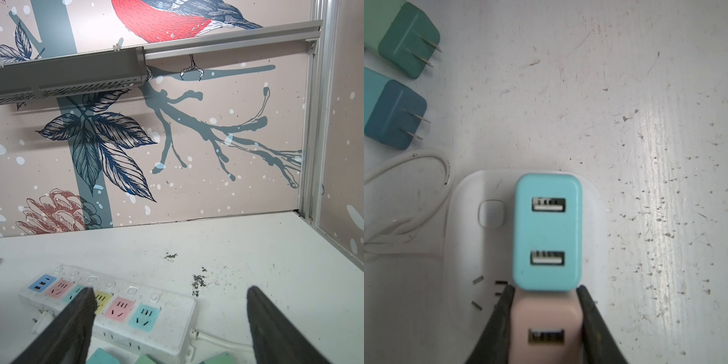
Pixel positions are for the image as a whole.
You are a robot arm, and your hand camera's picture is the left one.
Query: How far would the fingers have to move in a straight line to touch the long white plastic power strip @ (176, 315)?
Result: ~8.7 in.
